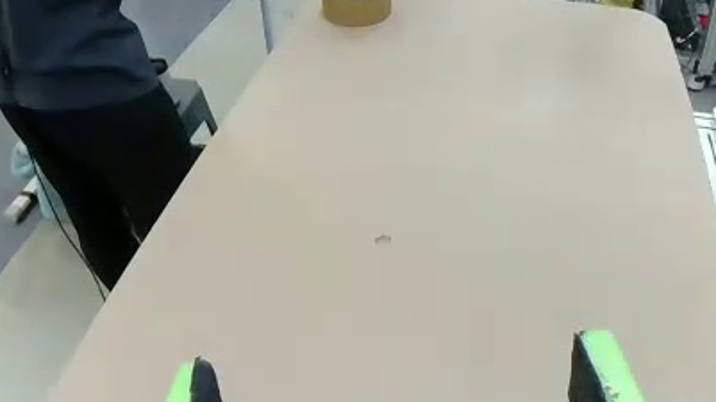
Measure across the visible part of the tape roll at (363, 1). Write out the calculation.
True span ≈ 10.4 cm
Endpoints: (322, 1), (390, 1)
Span in pixels = 390 − 322 = 68 px
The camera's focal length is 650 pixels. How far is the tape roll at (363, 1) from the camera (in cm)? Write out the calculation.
Depth = focal length × true span ÷ span in pixels = 650 × 10.4 ÷ 68 = 99.4 cm
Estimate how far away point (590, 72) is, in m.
0.850
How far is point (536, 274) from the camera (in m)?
0.587
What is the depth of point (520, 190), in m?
0.678
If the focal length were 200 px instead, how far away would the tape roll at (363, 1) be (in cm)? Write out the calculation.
Depth = focal length × true span ÷ span in pixels = 200 × 10.4 ÷ 68 = 30.6 cm
